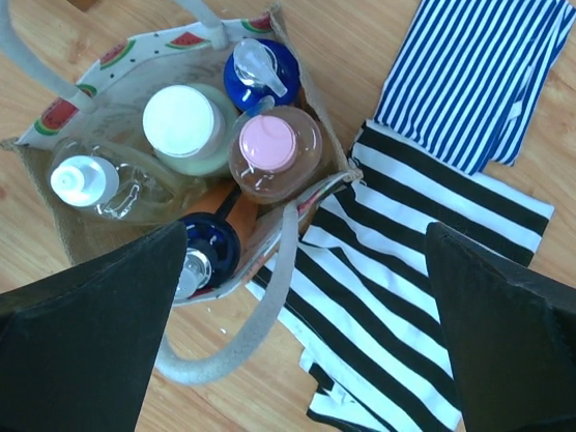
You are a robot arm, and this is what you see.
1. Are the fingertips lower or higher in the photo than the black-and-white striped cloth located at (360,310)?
Higher.
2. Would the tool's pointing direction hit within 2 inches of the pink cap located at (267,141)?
Yes.
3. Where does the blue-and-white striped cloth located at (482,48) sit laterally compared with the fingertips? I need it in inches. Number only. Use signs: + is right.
6.7
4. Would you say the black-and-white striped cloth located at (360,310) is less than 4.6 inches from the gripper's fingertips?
No.
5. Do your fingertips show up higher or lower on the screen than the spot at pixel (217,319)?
Higher.
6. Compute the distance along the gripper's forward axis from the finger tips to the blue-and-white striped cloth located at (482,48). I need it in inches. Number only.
11.3
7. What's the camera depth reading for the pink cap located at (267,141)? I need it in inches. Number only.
8.6
